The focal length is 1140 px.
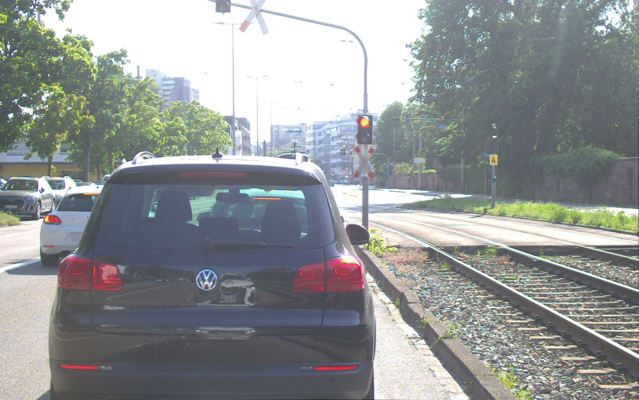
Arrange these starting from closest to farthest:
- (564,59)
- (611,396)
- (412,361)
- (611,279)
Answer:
(611,396) → (412,361) → (611,279) → (564,59)

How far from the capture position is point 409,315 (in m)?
13.4

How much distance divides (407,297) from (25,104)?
122ft

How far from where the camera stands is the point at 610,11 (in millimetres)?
69553

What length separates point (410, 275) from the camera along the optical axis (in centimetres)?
1752

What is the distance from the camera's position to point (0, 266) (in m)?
19.1

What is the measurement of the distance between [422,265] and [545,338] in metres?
9.27

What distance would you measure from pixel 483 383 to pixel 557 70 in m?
63.0

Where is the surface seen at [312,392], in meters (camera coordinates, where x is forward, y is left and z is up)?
(5.70, 0.02, -0.98)

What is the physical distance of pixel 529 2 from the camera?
3017 inches

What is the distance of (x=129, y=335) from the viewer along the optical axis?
19.2 ft

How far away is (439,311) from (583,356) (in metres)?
2.97

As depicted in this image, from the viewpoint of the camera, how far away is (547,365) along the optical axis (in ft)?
31.2

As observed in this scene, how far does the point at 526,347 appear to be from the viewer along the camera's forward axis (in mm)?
10571

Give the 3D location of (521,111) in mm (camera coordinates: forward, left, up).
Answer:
(67463, -12062, 4975)

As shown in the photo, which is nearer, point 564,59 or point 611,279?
point 611,279

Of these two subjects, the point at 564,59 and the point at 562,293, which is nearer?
the point at 562,293

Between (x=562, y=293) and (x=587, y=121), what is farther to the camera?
(x=587, y=121)

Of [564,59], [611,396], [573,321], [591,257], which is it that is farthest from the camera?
[564,59]

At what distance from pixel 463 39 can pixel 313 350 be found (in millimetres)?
65930

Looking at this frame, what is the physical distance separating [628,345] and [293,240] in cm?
584

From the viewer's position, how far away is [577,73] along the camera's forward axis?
66241mm

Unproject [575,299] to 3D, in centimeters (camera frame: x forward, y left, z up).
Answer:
(1478, -334, -133)
